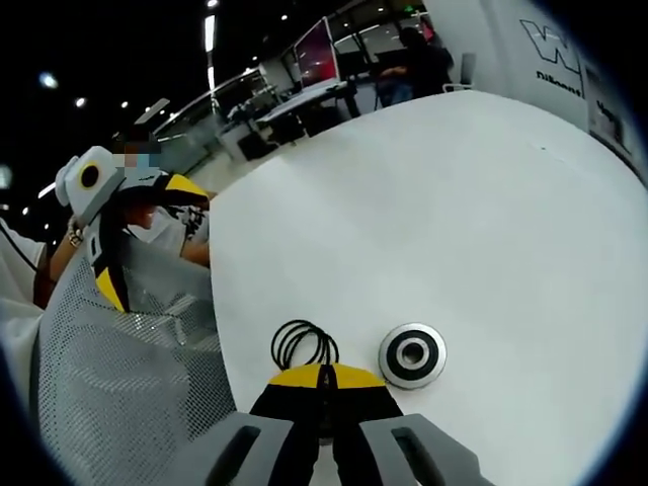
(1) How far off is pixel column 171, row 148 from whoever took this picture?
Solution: 124.5 inches
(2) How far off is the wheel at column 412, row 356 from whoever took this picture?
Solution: 4.2 inches
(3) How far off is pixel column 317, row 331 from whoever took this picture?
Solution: 6.2 inches
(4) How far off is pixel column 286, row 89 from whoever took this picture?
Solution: 138.5 inches
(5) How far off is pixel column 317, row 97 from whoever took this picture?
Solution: 18.2 inches
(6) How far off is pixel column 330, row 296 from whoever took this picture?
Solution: 6.9 inches
